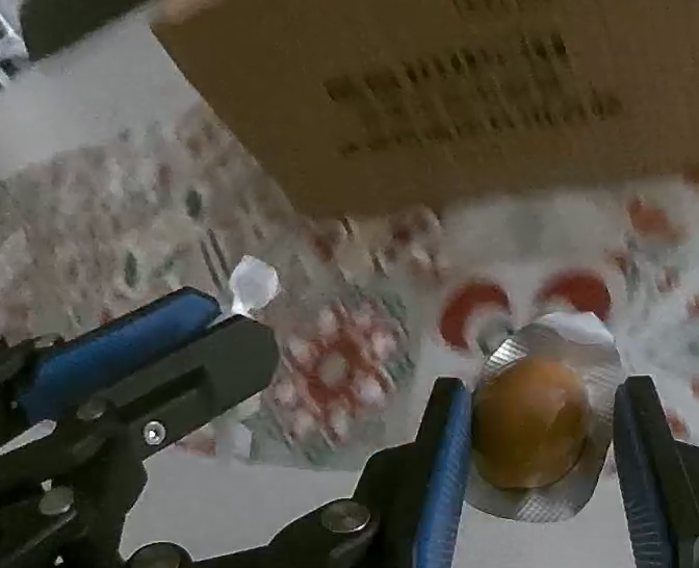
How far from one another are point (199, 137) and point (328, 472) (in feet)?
1.040

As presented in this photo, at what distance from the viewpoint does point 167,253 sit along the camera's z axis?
0.432 m

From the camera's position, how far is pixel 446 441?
10.1 centimetres

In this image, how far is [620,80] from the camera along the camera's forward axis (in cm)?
21.4

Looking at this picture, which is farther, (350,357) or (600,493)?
(350,357)

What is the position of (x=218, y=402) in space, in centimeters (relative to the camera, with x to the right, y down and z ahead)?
(-2.6, 2.3, 12.2)

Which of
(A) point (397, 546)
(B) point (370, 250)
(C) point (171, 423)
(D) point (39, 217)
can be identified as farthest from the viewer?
(D) point (39, 217)

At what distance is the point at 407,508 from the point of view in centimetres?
8.7

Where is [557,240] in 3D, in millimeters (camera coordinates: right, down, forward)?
(91, -19, 273)

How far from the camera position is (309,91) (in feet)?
0.868

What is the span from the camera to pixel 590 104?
0.229 m

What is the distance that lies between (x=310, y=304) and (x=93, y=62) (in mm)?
655

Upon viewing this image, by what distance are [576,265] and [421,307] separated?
74 millimetres

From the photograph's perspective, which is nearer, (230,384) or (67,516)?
(67,516)

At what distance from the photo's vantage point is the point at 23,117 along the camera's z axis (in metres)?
0.864

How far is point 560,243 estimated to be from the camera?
27.1 cm

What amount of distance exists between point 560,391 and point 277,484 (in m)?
0.200
